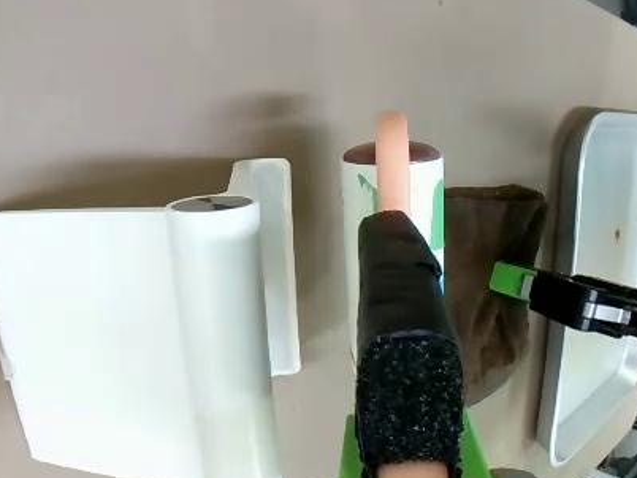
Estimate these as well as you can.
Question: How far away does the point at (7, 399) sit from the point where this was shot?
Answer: 19.9 cm.

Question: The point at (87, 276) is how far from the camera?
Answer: 17.8 cm.

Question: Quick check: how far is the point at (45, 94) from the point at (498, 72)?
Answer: 29.8 cm.

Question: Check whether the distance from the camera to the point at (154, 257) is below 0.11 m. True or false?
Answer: False.

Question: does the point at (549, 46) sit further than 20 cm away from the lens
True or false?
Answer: True.

